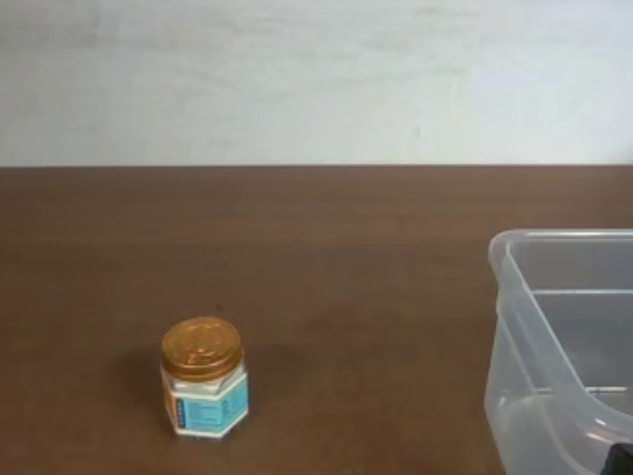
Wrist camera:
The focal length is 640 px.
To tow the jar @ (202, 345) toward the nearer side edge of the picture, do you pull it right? no
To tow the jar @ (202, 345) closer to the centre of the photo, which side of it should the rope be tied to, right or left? right
